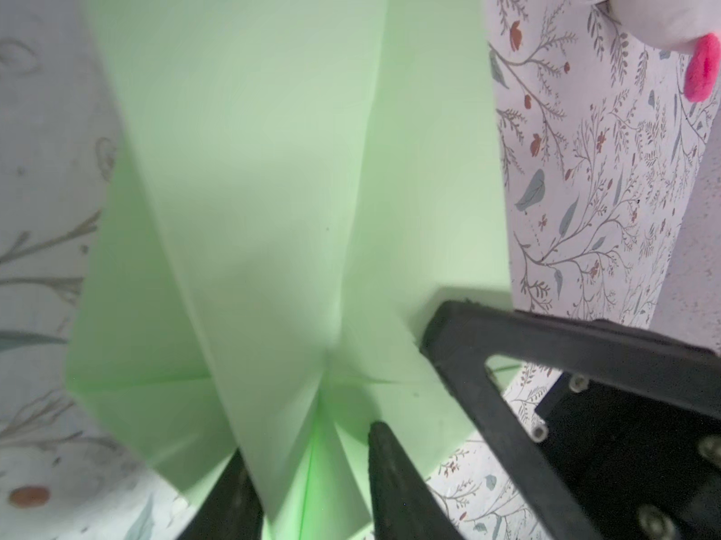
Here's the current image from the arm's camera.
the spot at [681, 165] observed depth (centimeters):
41.1
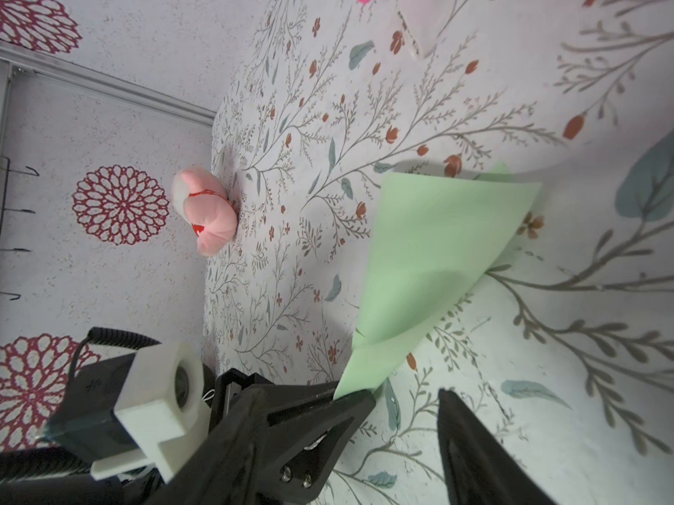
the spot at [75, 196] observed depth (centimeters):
61.6
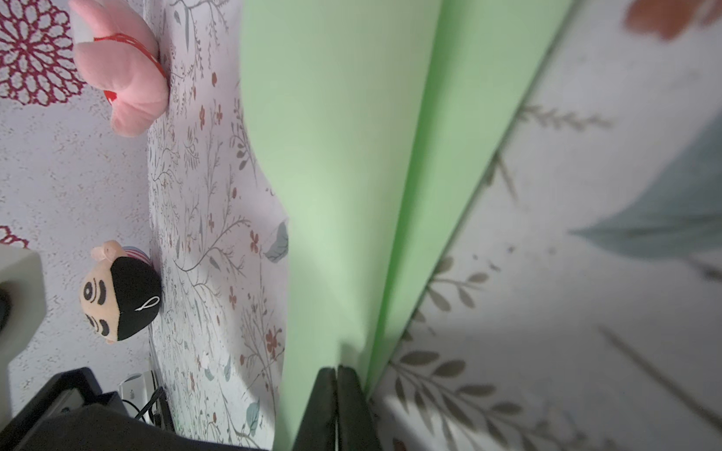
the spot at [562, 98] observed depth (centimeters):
5.2
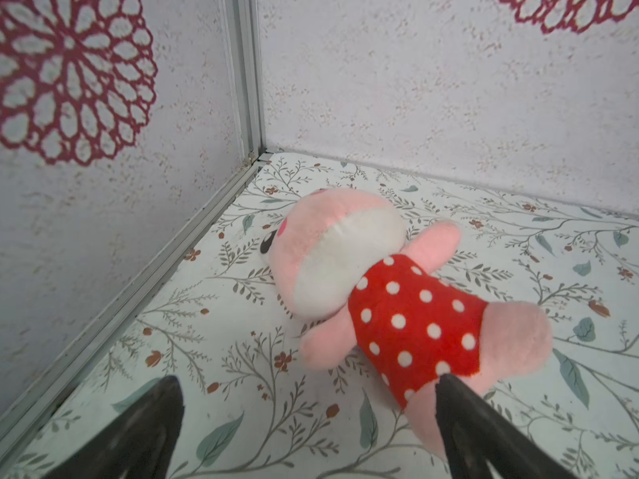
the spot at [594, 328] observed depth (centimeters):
23.8
